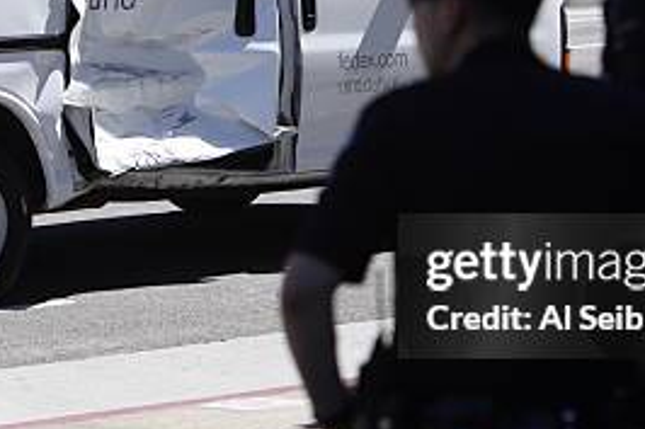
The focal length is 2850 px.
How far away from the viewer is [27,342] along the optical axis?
38.5ft

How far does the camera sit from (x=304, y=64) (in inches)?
513

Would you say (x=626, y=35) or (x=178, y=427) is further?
(x=178, y=427)

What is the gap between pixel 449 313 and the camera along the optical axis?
461cm

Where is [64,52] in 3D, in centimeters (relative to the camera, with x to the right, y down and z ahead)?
(-112, -70, 1232)

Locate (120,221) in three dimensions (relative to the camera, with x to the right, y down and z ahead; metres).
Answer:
(-1.08, 0.04, 15.12)

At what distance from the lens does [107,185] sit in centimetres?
1268

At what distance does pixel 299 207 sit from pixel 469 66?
10901 millimetres

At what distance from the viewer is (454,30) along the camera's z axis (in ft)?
14.4

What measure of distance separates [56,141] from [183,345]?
1.24m

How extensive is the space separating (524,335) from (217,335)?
24.4 feet

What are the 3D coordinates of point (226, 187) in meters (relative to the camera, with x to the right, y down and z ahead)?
(-0.45, -0.12, 13.29)

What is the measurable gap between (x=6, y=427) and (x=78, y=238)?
441 centimetres

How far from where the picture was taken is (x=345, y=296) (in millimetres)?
12797

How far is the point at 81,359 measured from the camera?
11.4 metres

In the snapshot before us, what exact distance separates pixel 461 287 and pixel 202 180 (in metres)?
8.30

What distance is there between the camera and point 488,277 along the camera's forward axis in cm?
460

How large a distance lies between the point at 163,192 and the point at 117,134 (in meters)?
0.58

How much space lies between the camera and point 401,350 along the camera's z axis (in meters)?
4.47
